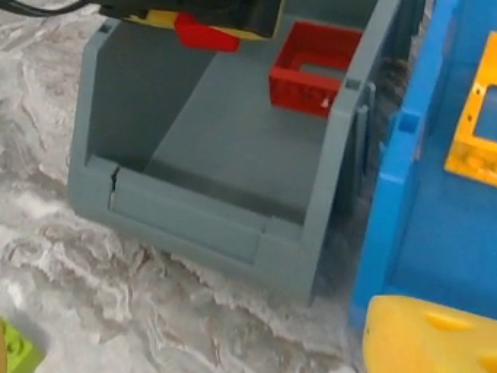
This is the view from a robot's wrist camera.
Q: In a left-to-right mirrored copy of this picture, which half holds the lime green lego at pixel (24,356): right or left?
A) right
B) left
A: A
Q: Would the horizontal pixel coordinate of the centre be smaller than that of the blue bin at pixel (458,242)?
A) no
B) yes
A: B
